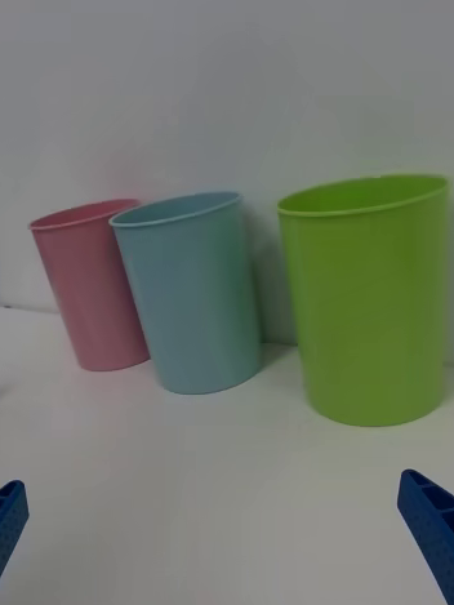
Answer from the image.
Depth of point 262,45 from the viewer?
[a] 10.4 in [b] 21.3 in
[b] 21.3 in

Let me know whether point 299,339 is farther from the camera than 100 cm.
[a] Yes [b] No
[b] No

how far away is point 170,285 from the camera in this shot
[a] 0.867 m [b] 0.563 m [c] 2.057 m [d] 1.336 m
[b] 0.563 m

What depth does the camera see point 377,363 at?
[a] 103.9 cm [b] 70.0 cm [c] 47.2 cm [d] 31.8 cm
[c] 47.2 cm

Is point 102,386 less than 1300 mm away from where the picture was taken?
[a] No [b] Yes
[b] Yes

